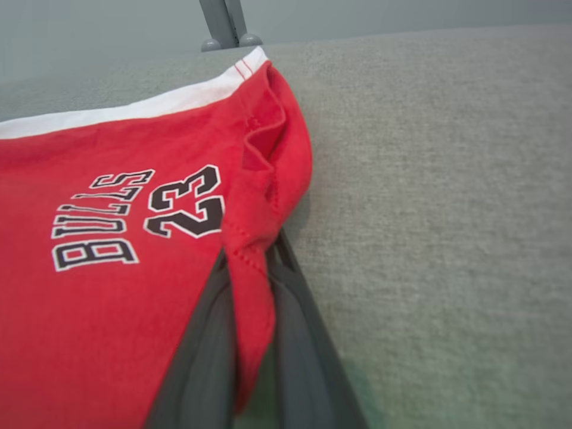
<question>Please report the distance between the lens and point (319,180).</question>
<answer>about 12.1 cm</answer>
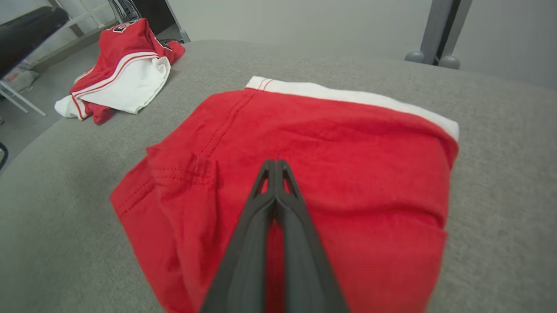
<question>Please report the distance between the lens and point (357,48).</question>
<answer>about 55.2 cm</answer>
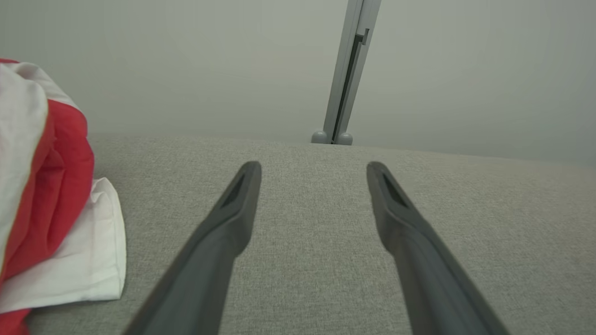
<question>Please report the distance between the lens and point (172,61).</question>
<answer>about 59.4 cm</answer>
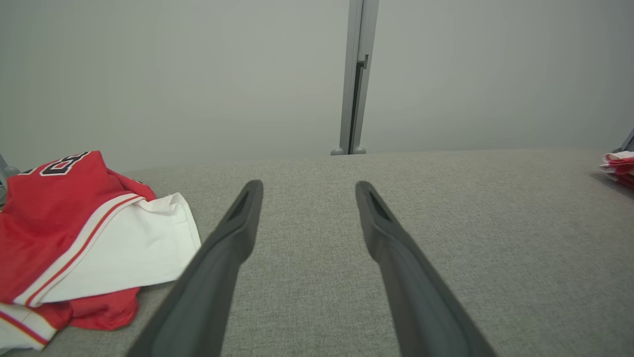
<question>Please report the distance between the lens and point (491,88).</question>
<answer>about 68.1 cm</answer>
